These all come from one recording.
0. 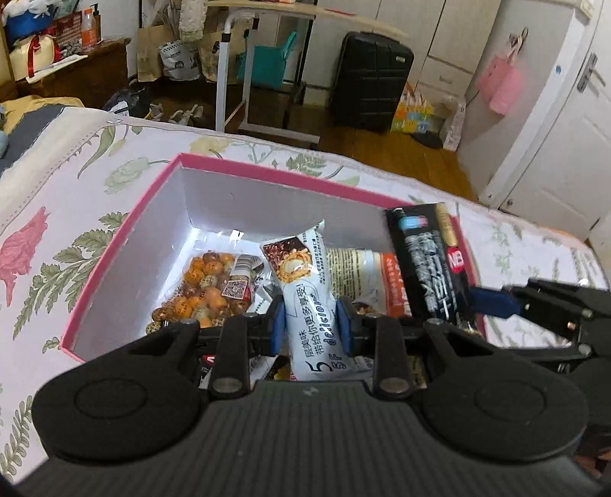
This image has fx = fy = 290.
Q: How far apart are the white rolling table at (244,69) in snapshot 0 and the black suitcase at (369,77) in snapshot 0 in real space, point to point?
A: 63.3 cm
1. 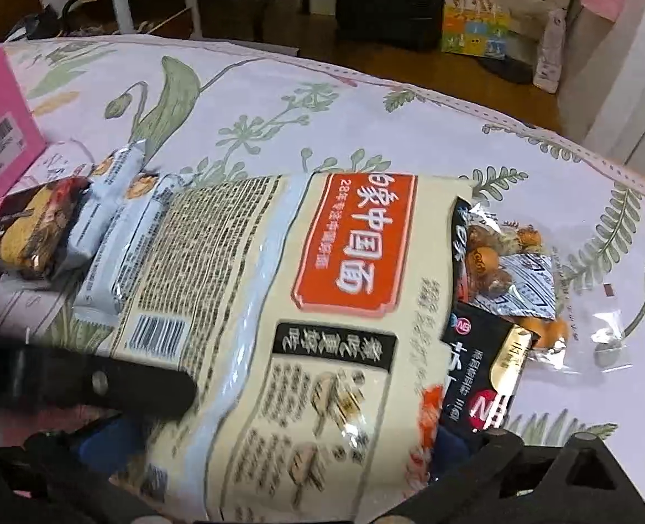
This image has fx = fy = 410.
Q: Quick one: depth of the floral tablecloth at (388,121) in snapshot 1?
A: 31.0 cm
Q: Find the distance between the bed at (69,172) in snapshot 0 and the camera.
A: 36.4 cm
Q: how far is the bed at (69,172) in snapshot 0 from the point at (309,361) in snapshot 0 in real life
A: 51.5 cm
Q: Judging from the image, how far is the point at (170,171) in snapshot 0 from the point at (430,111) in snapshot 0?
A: 172.4 cm
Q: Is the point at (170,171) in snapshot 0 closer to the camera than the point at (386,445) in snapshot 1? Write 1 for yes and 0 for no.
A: 0
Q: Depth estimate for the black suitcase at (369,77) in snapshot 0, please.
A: 127.1 cm
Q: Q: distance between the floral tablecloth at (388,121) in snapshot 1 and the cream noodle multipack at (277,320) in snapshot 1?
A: 22.6 cm
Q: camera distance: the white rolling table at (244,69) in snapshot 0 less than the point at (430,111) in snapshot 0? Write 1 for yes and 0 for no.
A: 1
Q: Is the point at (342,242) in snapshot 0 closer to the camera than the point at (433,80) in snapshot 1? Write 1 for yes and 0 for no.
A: 1
